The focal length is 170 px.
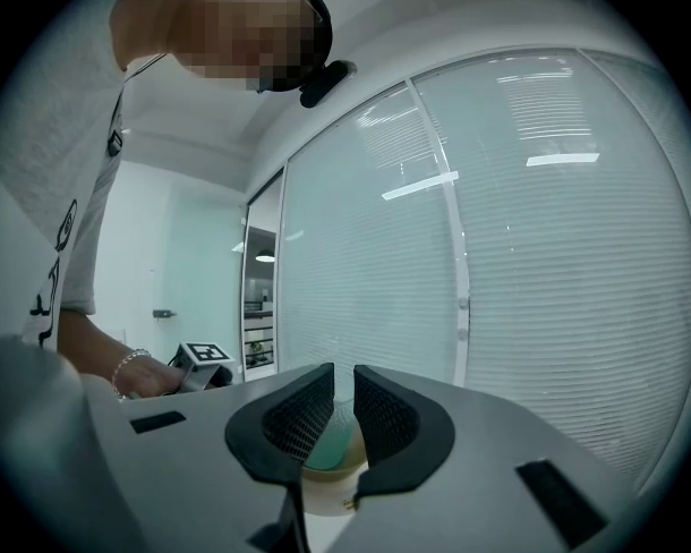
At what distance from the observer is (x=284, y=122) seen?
1.615 meters

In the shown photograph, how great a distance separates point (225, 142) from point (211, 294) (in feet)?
7.784

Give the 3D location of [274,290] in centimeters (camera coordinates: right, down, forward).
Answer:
(-53.8, 10.8, 123.9)

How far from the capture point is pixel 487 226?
18.38 inches

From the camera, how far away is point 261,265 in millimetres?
2359

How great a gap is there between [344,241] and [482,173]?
659 mm

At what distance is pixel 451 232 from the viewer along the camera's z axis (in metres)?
0.546

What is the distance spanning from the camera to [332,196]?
943mm

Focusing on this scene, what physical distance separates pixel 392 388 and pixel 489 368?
2.022ft

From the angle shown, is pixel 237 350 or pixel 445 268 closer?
pixel 445 268

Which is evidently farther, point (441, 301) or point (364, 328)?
point (364, 328)

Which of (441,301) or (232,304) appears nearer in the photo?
(441,301)

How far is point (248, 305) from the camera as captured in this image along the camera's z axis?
213.0 centimetres

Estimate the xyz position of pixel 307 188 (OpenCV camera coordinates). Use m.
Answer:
(-0.265, -0.620, 1.112)

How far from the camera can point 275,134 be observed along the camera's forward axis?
5.641ft

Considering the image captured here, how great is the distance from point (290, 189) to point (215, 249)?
1.247 meters

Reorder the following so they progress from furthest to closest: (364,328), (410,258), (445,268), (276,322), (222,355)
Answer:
(276,322), (364,328), (410,258), (445,268), (222,355)

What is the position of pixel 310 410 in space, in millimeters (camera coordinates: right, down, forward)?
(-18, 71, 76)

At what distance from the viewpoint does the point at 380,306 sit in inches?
27.71

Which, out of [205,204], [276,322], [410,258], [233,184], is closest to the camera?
[410,258]

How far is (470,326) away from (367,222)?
59.7 centimetres

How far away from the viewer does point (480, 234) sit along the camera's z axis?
48.2 cm

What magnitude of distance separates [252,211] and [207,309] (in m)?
1.391
